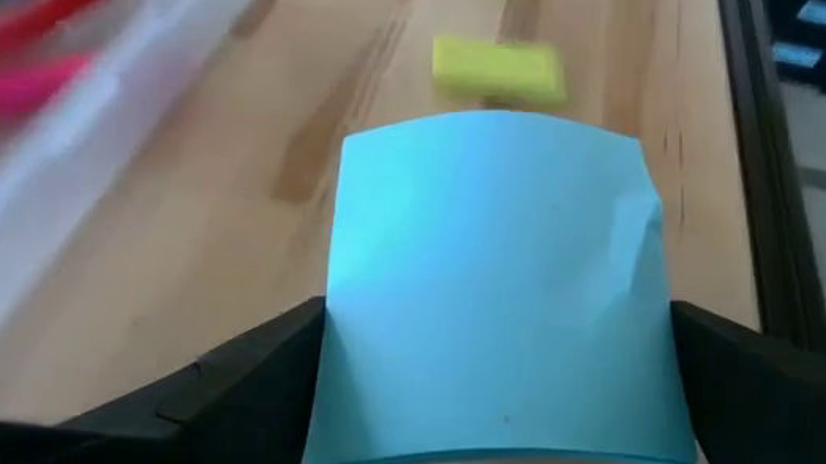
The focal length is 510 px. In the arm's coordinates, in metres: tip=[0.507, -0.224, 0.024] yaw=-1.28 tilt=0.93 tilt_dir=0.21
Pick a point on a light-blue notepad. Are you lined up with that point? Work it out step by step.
Light-blue notepad: at (498, 295)
Spot straight below the gripper: (510, 326)
Error right in the picture ~ -0.007 m
Error up in the picture ~ -0.005 m, ignoring height (the point only appears above the landing spot because of the viewpoint)
Picture right, in the arm's axes = (cos(yaw), sin(yaw)) = (cos(-1.28), sin(-1.28)) = (0.287, -0.958)
Picture up, in the arm's axes = (-sin(yaw), cos(yaw)) = (0.958, 0.287)
Move = error right * picture right + error up * picture up = -0.007 * (0.287, -0.958) + (-0.005) * (0.958, 0.287) = (-0.007, 0.005) m
New position = tip + move = (0.507, -0.224) + (-0.007, 0.005) = (0.500, -0.219) m
Distance to move = sqrt((-0.007)**2 + 0.005**2) = 0.009 m
Lined up (within 0.02 m)? 0.009 < 0.02, so yes
